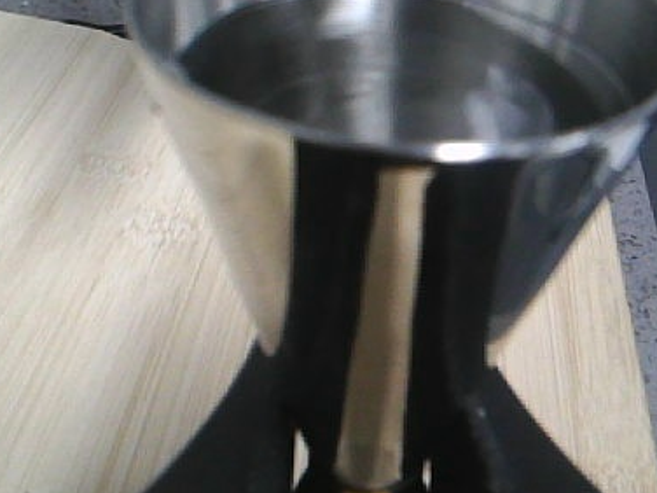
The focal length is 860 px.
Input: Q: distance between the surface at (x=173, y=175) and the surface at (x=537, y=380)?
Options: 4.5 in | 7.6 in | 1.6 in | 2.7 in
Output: 4.5 in
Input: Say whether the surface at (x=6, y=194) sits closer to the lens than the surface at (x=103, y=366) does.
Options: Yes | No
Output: No
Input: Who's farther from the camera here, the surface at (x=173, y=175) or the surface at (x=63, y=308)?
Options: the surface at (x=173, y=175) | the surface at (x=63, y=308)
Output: the surface at (x=173, y=175)
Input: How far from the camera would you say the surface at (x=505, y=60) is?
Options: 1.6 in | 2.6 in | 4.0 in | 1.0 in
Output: 4.0 in
